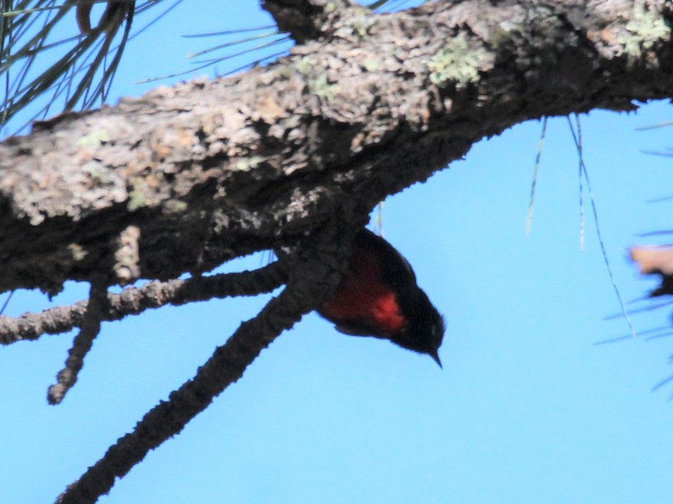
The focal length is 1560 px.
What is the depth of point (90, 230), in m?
0.451
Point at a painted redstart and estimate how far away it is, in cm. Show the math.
Location: (384, 299)
Endpoints: (348, 263), (442, 366)
Size in pixels = sqrt((442 - 348)**2 + (366 - 263)**2) = 139 px
True size ~ 6.5 cm
Distance = focal length * true size / size in pixels = 1560 * 6.5 / 139 = 72.9 cm
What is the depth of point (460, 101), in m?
0.481
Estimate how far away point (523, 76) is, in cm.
48.5
